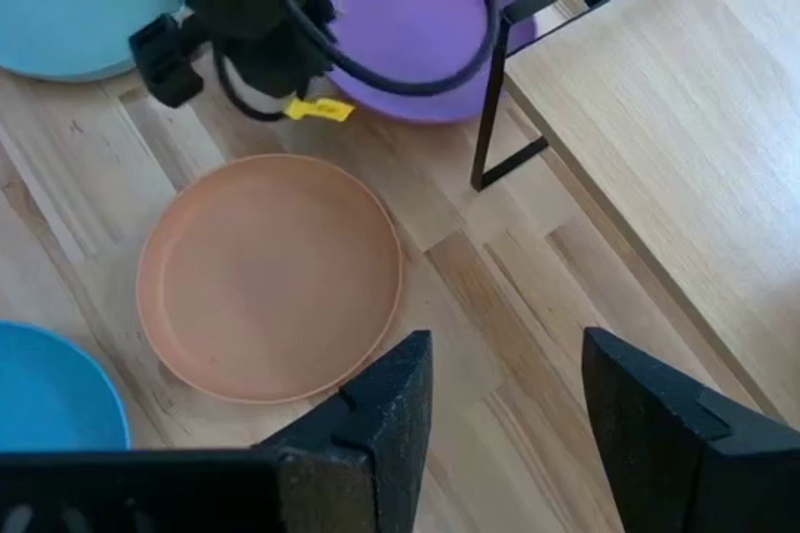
> Give the along-axis distance from the fingertip plane to the purple plate located at (412, 39). I need it in centimeters. Return JSON.
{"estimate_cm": 38}
> Along the gripper's pointing direction, would the terracotta plate located at (270, 273) lie beyond a 10 cm advance? Return JSON.
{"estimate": true}
> The purple plate located at (412, 39): lateral and vertical shift needed to align the TCP, in centimeters? Return JSON. Count right and up as positive.
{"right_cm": -6, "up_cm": 10}
> Checking alignment with the terracotta plate located at (270, 273): does the arm go left or right? Return JSON.
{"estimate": "left"}
